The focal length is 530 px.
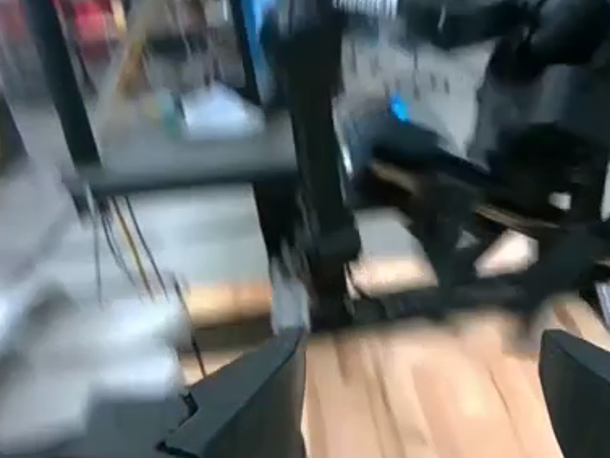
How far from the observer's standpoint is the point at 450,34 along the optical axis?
334mm

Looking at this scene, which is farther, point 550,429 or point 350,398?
point 350,398

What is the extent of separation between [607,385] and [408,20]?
349mm

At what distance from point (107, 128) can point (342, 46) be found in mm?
818

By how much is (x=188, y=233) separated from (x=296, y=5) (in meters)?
2.56

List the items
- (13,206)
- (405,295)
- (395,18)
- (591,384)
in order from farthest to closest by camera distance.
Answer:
(13,206), (405,295), (395,18), (591,384)

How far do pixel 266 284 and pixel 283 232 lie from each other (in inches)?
4.59

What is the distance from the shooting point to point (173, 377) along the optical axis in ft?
1.45

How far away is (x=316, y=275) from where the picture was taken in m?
0.68

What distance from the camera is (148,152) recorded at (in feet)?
3.63

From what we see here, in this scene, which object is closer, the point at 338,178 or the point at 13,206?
the point at 338,178

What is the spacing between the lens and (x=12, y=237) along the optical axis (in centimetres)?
325.2

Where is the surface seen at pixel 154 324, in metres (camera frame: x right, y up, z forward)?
(-0.140, -0.091, 0.516)

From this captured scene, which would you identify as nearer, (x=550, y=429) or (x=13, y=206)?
(x=550, y=429)

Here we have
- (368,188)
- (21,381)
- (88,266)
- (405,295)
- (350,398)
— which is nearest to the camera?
(368,188)

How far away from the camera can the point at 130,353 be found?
489mm

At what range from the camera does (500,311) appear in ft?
2.36

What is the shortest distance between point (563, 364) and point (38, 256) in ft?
10.68

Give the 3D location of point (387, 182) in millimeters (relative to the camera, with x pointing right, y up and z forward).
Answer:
(50, 28, 313)

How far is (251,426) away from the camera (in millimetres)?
72

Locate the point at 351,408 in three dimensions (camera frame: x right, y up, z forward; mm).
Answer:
(56, -212, 607)

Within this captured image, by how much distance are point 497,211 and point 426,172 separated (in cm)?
4.8

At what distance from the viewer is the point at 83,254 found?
9.673 ft
